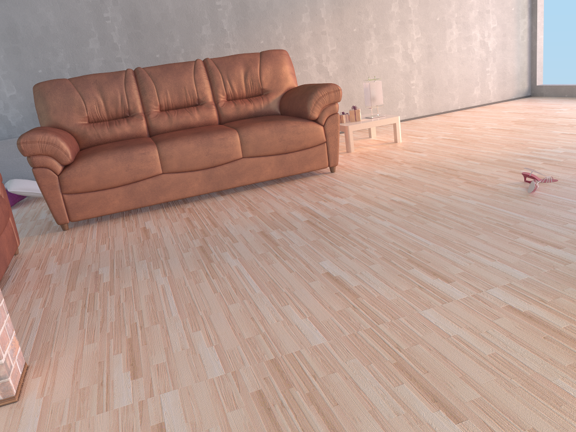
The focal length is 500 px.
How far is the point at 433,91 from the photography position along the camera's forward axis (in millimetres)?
5860

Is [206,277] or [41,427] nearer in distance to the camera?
[41,427]

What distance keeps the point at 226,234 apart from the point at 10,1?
324cm

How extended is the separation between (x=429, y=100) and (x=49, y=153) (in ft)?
14.1

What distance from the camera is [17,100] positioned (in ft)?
14.7

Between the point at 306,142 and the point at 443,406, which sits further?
the point at 306,142

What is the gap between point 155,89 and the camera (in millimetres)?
3879

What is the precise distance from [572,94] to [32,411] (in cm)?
623

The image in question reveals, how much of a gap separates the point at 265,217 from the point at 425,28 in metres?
3.85

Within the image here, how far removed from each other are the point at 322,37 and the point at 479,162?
2.54 metres

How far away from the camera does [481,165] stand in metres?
3.39

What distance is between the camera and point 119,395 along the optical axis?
1.44 metres

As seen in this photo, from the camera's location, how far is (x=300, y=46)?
17.1ft

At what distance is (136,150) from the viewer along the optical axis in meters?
3.27

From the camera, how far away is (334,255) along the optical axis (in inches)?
87.5

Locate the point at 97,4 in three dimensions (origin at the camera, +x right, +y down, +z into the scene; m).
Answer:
(-1.73, -1.91, 4.51)

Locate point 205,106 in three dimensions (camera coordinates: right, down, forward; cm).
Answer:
(-66, -87, 397)

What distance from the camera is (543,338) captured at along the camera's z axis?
4.65 feet

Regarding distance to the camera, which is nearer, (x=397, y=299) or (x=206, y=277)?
(x=397, y=299)

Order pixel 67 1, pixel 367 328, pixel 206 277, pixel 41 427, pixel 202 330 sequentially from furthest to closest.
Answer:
pixel 67 1
pixel 206 277
pixel 202 330
pixel 367 328
pixel 41 427

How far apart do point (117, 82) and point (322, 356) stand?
3.10 metres

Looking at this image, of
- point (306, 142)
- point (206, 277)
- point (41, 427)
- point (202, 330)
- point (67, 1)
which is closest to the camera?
point (41, 427)

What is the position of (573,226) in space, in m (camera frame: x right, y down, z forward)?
(1.23, 0.05, 2.16)
